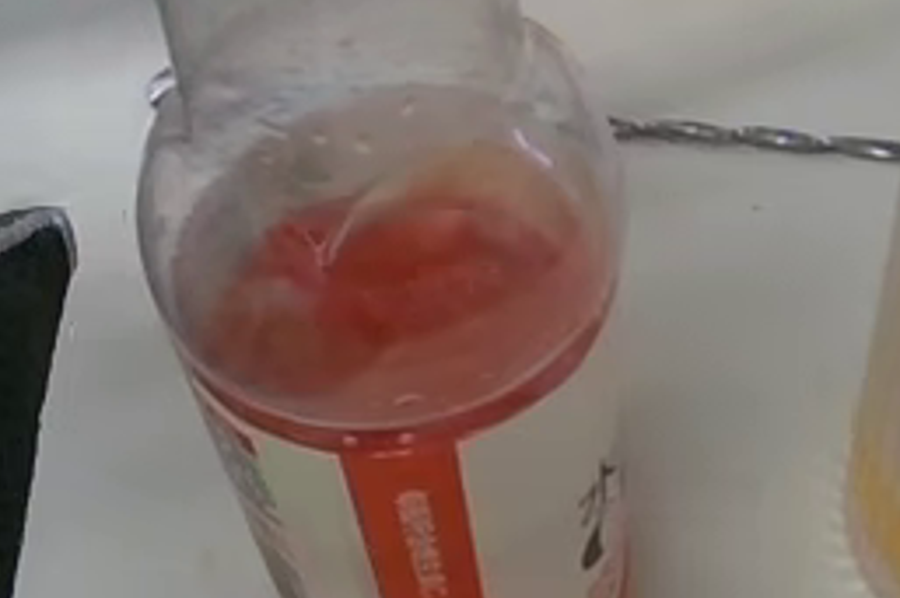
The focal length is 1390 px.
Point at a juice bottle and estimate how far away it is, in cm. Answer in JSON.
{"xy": [379, 162], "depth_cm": 15.1}
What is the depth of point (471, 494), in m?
0.175
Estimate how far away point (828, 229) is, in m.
0.310
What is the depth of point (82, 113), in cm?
36.3
